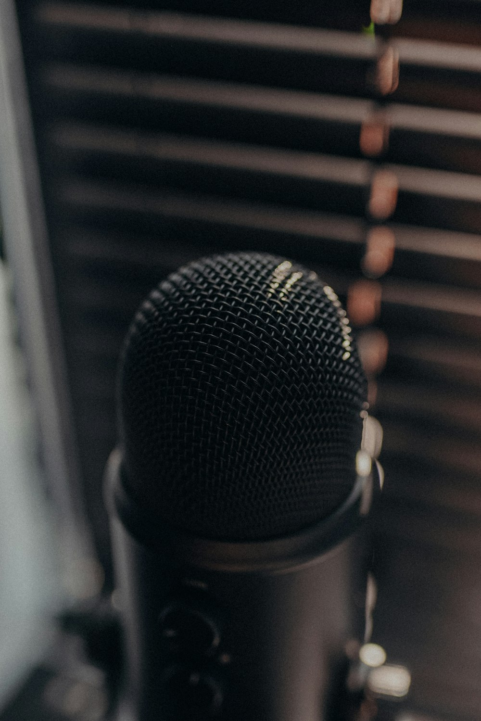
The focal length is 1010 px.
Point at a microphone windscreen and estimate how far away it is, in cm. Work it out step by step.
Location: (240, 400)
Opposite edges: (234, 538), (246, 253)
Size in the image = sqrt((246 - 234)^2 + (538 - 253)^2) = 285 px
Actual size: about 9.3 cm
Distance from the camera = focal length * actual size / size in the image = 1010 * 9.3 / 285 = 33.0 cm
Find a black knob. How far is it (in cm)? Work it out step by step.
Location: (188, 630)
Opposite edges: (161, 613), (216, 647)
Size in the image = sqrt((216 - 161)^2 + (647 - 613)^2) = 65 px
Actual size: about 2.2 cm
Distance from the camera = focal length * actual size / size in the image = 1010 * 2.2 / 65 = 34.2 cm
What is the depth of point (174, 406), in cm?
32.4
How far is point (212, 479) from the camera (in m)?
0.325
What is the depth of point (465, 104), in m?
0.451
